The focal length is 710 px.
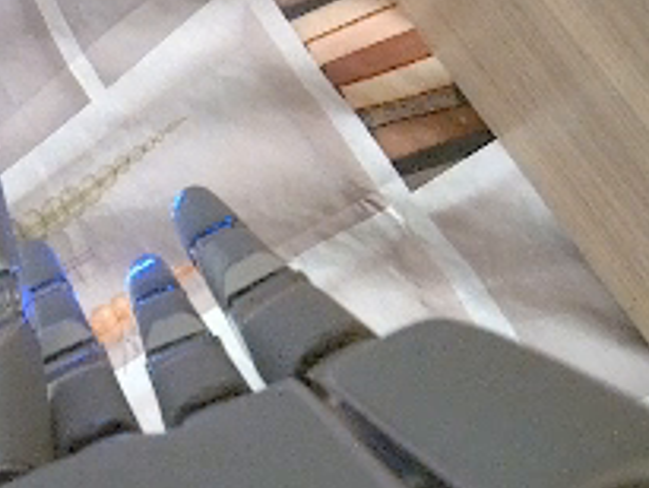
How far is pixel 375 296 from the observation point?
0.53 m

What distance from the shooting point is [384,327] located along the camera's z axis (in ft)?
1.73

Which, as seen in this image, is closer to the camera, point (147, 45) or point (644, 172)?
point (644, 172)

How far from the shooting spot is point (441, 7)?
1.652 ft

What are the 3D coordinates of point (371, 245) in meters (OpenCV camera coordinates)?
(0.027, 0.001, 0.543)

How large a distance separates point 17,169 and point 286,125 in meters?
0.24

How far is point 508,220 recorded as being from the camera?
54.5 centimetres

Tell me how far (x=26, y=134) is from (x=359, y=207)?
0.950ft

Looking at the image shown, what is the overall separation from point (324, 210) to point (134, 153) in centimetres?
16.2

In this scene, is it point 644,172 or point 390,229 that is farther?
point 390,229

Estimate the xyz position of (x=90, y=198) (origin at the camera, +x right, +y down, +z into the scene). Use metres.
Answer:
(-0.196, -0.037, 0.576)

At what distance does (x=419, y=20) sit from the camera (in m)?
0.56

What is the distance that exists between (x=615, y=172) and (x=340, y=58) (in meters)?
0.23

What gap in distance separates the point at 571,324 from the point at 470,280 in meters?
0.06

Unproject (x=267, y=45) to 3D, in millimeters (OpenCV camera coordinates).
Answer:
(-49, -144, 585)

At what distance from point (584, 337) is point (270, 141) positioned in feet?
0.78

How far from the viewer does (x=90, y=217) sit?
57.0 centimetres

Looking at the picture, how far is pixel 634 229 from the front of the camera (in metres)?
0.44

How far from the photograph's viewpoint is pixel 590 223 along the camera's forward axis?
0.49 metres

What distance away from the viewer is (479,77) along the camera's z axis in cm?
51.7
